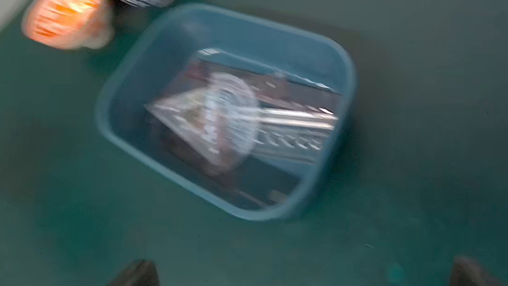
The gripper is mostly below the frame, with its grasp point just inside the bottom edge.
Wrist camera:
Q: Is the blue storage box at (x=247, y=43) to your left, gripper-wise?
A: Yes
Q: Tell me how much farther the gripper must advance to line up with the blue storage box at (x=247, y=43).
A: Roughly 0.298 m
